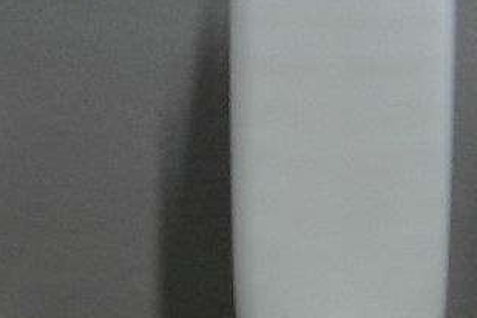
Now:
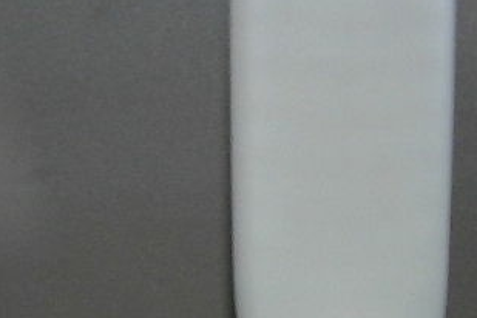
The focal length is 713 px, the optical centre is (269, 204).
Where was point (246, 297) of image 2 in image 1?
moved
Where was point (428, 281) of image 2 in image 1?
moved
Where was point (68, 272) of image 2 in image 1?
out of view
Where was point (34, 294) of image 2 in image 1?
out of view
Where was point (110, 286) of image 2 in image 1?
out of view
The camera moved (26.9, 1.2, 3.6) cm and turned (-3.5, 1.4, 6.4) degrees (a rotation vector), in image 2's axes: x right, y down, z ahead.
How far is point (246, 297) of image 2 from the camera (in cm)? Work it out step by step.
In image 1: it moved, so can't triangulate
Depth ≈ 12.5 cm
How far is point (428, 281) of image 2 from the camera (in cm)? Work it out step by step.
In image 1: it moved, so can't triangulate
Depth ≈ 12.4 cm
